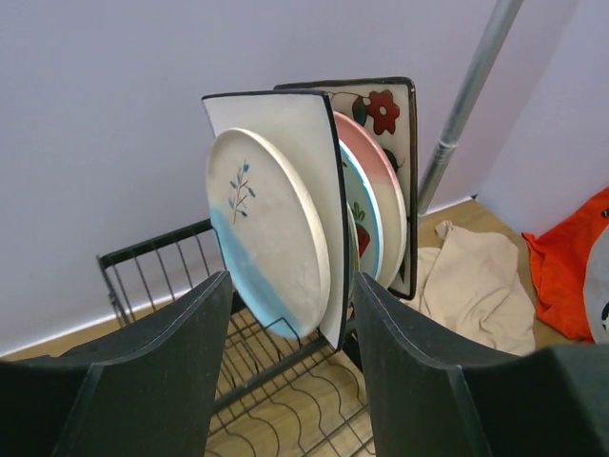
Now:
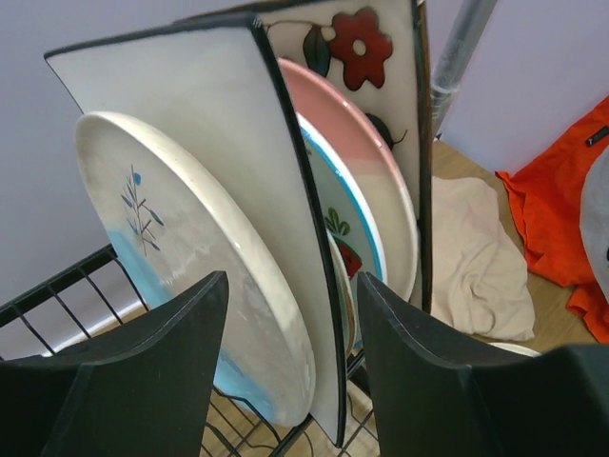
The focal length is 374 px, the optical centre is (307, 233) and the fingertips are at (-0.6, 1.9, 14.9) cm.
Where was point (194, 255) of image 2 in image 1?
[270, 215]
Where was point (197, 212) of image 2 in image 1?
[280, 185]
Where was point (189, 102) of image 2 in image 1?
[284, 128]
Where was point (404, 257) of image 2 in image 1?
[397, 240]
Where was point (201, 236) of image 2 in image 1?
[278, 200]
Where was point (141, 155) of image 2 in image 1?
[254, 152]
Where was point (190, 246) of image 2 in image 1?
[269, 208]
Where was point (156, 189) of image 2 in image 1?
[256, 174]
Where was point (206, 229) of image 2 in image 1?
[282, 195]
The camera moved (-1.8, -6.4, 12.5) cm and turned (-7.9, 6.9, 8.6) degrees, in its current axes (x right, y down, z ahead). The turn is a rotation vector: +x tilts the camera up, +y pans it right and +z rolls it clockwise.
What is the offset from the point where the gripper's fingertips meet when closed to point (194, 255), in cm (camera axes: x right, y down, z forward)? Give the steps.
In image 1: (270, 215)
Lens distortion: small
Corrected for the turn = (270, 215) rotated by (7.9, -6.9, -8.6) degrees = (217, 171)
Shift in y = 171 - 255 = -84 px
Pixels from centre = 171 - 233 = -62 px
Depth = (focal length * move down - pixels from centre * move ahead) / shift = (374 * (-6.4) - (-62) * 12.5) / (-84) = (-2393.6 - (-775)) / (-84) = -1618.6 / (-84) = 19.3 cm
Right of the camera = (x - centre x) * depth / focal length = (194 - 307) * 19.3 / 374 = -5.8 cm
Down from the camera = (y - centre y) * depth / focal length = (255 - 233) * 19.3 / 374 = 1.1 cm
Offset = (right, down, depth) - fingertips = (-5.8, 1.1, 19.3) - (-0.6, 1.9, 14.9) = (-5.2, -0.8, 4.4) cm
Between the fingers? no
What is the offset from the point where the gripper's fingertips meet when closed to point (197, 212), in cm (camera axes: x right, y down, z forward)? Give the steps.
In image 1: (280, 185)
Lens distortion: small
Corrected for the turn = (280, 185) rotated by (7.9, -6.9, -8.6) degrees = (222, 138)
Shift in y = 138 - 212 = -74 px
Pixels from centre = 138 - 233 = -95 px
Depth = (focal length * move down - pixels from centre * move ahead) / shift = (374 * (-6.4) - (-95) * 12.5) / (-74) = (-2393.6 - (-1187.5)) / (-74) = -1206.1 / (-74) = 16.3 cm
Right of the camera = (x - centre x) * depth / focal length = (197 - 307) * 16.3 / 374 = -4.8 cm
Down from the camera = (y - centre y) * depth / focal length = (212 - 233) * 16.3 / 374 = -0.9 cm
Offset = (right, down, depth) - fingertips = (-4.8, -0.9, 16.3) - (-0.6, 1.9, 14.9) = (-4.2, -2.8, 1.4) cm
Between the fingers? no
